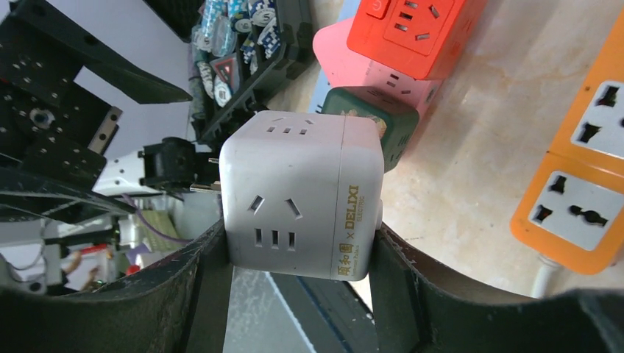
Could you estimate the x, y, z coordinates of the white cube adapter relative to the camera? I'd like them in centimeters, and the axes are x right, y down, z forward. (-0.3, -0.7, 10.6)
